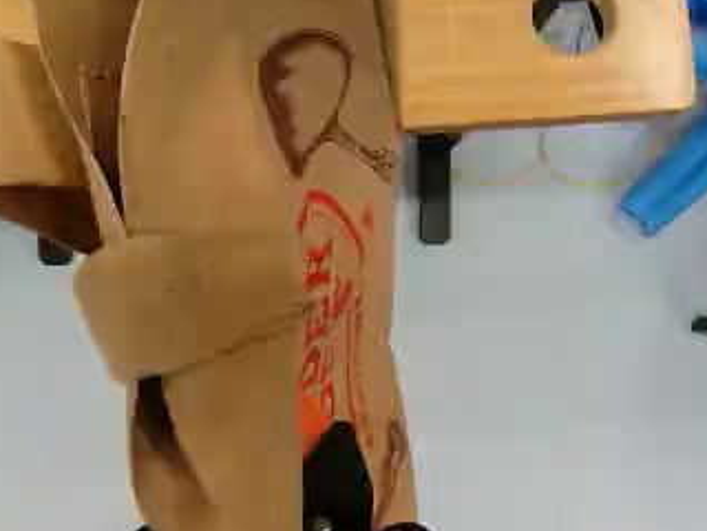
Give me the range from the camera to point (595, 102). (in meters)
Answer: Close to 0.562 meters.
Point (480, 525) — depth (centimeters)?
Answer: The depth is 115.9 centimeters.
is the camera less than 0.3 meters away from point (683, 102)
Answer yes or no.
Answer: no
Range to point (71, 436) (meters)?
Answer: About 1.127 meters from the camera.
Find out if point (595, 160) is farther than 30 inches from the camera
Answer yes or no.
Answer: yes
